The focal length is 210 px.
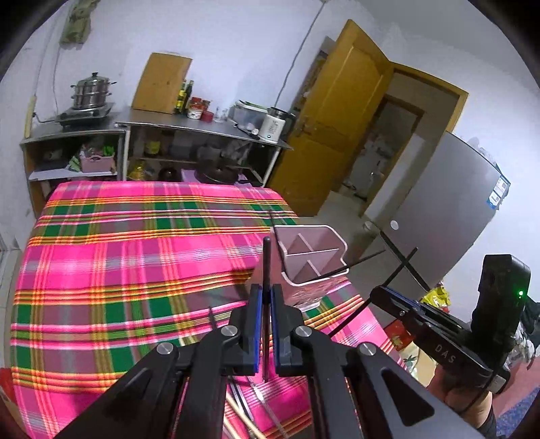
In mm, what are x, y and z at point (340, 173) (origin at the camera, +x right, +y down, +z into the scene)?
(766, -670, 2037)

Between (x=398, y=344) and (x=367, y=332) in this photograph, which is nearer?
(x=367, y=332)

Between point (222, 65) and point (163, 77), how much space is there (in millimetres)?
447

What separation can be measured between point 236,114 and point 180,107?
0.44 meters

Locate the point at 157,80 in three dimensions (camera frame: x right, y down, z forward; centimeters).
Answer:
(-74.7, -106.1, 95.9)

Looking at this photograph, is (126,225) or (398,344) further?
(398,344)

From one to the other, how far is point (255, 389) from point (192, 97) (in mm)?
1646

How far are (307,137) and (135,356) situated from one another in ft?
5.58

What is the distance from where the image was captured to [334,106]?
4.556 feet

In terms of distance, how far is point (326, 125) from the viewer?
150.3cm

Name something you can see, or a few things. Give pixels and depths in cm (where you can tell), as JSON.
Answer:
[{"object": "grey fridge", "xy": [435, 216], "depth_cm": 84.6}, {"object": "yellow door", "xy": [334, 135], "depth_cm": 162.0}, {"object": "black chopstick", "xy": [266, 267]}]

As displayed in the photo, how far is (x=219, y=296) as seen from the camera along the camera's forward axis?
349mm

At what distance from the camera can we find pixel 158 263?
344mm

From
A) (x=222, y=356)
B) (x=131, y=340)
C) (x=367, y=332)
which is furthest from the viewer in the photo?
(x=367, y=332)

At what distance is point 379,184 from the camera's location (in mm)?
2766

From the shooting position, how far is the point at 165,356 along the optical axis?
0.06 metres

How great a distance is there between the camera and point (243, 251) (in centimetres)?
46.1

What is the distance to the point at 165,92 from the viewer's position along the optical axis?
1039mm
